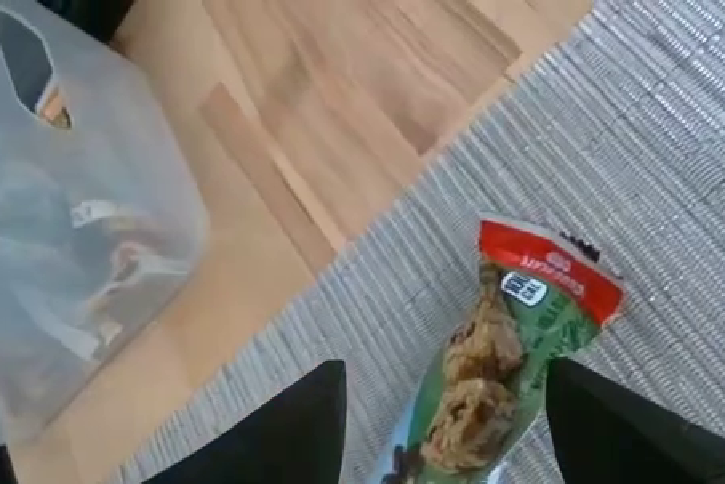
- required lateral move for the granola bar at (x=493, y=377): Right
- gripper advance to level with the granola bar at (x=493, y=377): 1.7cm
